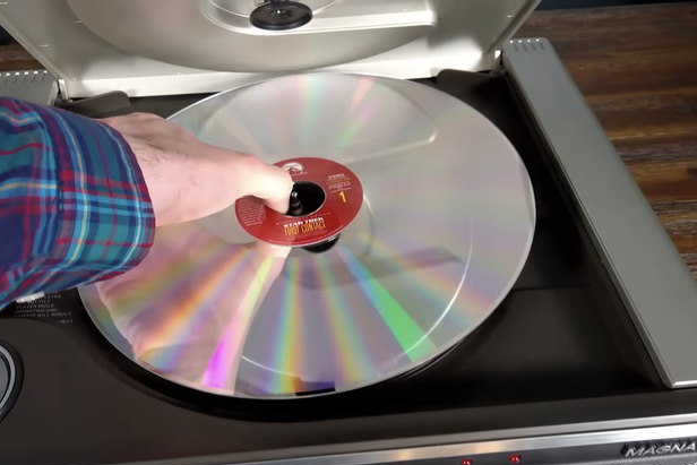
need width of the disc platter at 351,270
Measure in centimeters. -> Roughly 28.7 cm.
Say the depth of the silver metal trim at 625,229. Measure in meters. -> I'd estimate 0.569 m.
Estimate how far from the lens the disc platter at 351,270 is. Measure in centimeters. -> Maybe 58.3 cm.
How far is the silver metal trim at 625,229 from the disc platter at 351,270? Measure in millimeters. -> Somewhere around 176 mm.
